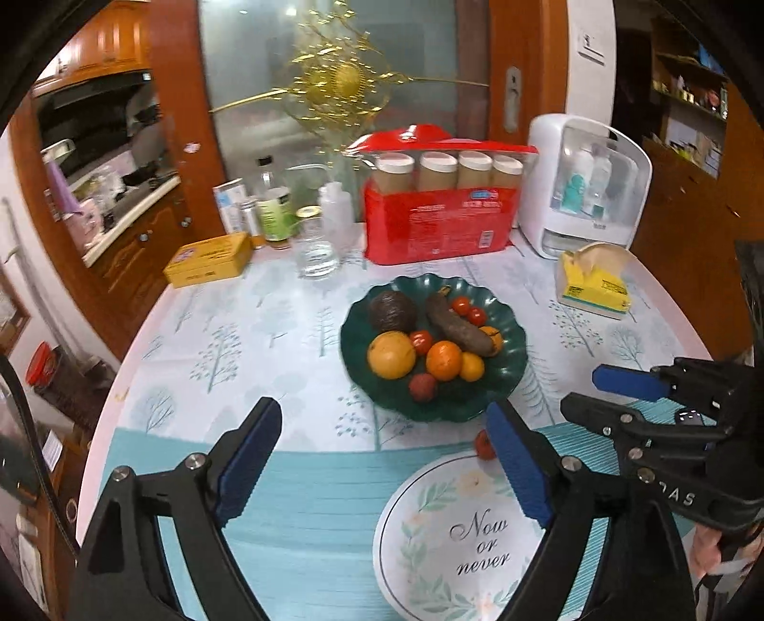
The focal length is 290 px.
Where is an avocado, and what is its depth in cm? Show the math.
Pixel: (391, 311)
Edge pixels: (368, 310), (417, 313)
Size in the image = √((417 - 368)² + (313 - 310)²) = 49 px
True size ≈ 6.0 cm
Depth = focal length · true size / size in the image = 290 · 6.0 / 49 = 35.5 cm
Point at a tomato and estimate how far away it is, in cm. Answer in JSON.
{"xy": [420, 339], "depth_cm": 34.1}
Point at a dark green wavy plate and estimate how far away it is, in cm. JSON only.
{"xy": [460, 400], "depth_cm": 31.6}
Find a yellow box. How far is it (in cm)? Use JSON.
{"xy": [218, 257], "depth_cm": 49.1}
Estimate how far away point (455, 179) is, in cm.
40.5
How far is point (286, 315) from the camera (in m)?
0.437
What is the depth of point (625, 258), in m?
0.359
